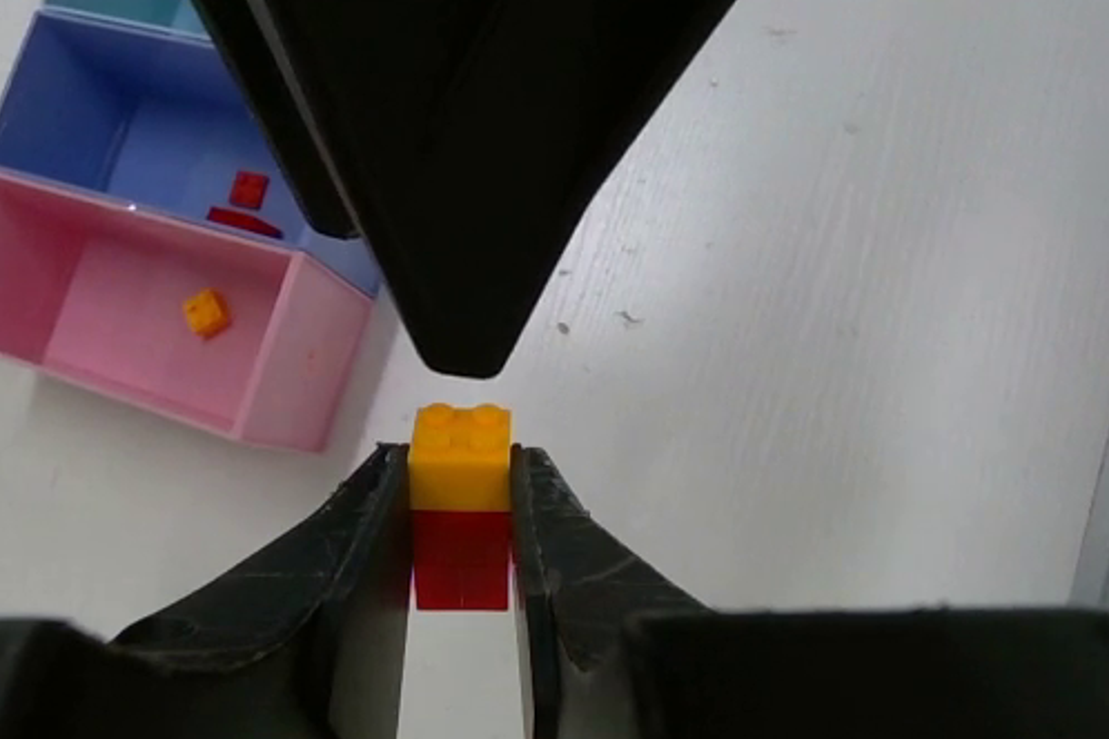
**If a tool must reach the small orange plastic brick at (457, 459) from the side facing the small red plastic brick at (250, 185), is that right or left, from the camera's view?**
Left.

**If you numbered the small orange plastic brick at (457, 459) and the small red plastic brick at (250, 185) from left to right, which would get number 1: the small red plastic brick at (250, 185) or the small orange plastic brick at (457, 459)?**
The small red plastic brick.

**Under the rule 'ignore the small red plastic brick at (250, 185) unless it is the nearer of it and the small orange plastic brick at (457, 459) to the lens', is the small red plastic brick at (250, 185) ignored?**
Yes.

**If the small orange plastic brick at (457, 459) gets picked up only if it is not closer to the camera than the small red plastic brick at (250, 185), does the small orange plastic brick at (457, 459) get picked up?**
No.

